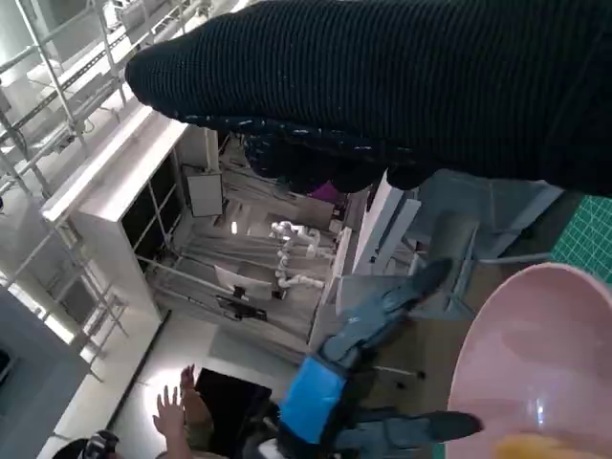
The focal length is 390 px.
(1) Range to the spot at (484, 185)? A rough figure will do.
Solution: Somewhere near 168 cm.
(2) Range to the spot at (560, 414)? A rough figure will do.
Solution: Somewhere near 28 cm.
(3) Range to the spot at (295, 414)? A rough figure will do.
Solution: Somewhere near 25 cm.
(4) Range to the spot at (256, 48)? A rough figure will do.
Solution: Somewhere near 11 cm.
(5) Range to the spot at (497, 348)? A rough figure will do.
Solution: Somewhere near 32 cm.
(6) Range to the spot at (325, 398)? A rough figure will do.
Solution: Somewhere near 25 cm.
